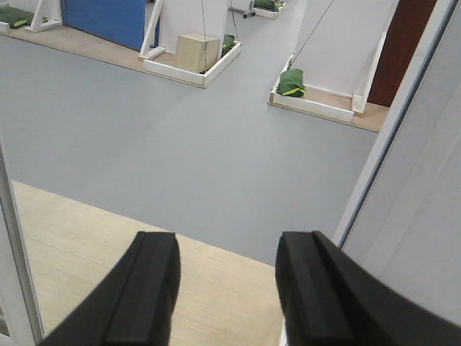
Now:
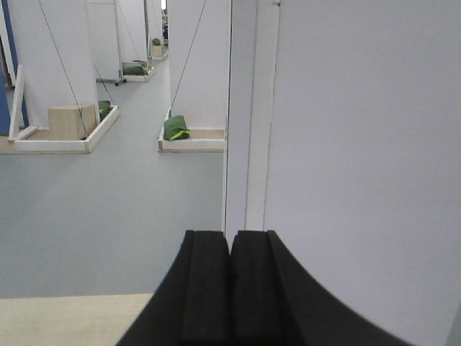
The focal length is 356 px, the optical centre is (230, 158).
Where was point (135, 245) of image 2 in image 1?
[224, 194]
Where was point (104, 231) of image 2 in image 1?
[200, 171]
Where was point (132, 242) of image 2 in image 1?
[222, 190]
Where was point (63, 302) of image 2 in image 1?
hidden
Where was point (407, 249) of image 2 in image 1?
out of view
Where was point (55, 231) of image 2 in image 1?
[159, 158]
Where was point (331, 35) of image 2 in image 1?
out of view
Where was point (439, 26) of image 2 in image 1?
out of view
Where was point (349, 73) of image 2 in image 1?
out of view
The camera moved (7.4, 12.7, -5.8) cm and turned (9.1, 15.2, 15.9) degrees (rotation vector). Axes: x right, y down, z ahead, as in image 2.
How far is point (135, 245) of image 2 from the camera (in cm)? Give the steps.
Same point in image 1: (224, 194)
Lens distortion: small
With the camera's turn undone = (224, 194) rotated by (-9.1, -15.2, -15.9) degrees = (145, 269)
Disparity in y = 269 - 245 = 24 px
Pixels from centre = 269 - 158 = 111 px
Depth = (focal length × move down - pixels from centre × move ahead) / disparity = (356 × 12.7 - 111 × (-5.8)) / 24 = (4521.2 - (-643.8)) / 24 = 5165 / 24 = 215.2 cm
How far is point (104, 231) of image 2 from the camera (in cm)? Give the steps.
Same point in image 1: (200, 171)
Lens distortion: small
With the camera's turn undone = (200, 171) rotated by (-9.1, -15.2, -15.9) degrees = (113, 253)
Disparity in y = 253 - 231 = 22 px
Pixels from centre = 253 - 158 = 95 px
Depth = (focal length × move down - pixels from centre × move ahead) / disparity = (356 × 12.7 - 95 × (-5.8)) / 22 = (4521.2 - (-551)) / 22 = 5072.2 / 22 = 230.6 cm
